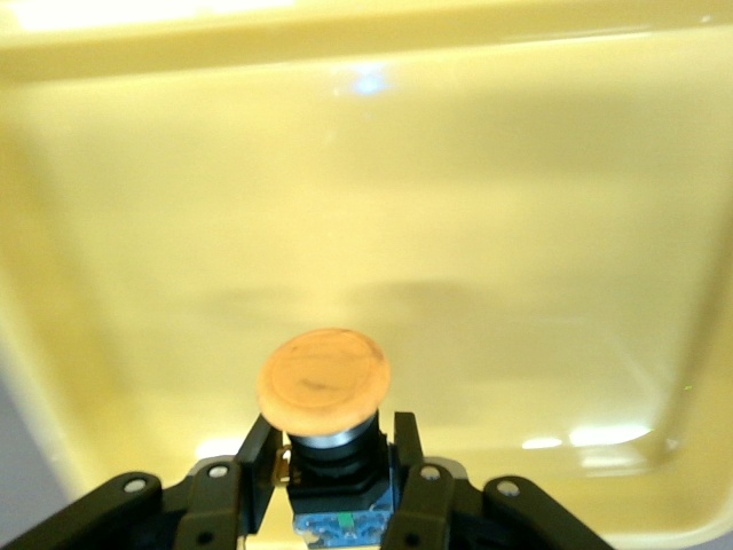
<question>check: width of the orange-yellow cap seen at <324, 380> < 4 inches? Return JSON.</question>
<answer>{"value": true}</answer>
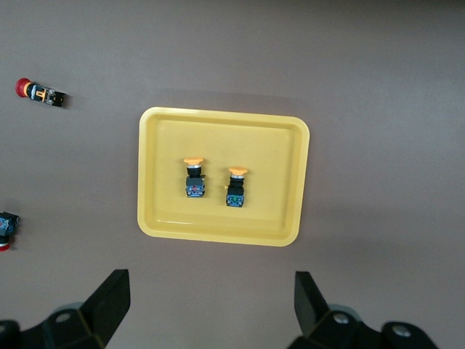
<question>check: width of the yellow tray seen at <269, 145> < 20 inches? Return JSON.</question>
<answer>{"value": true}</answer>
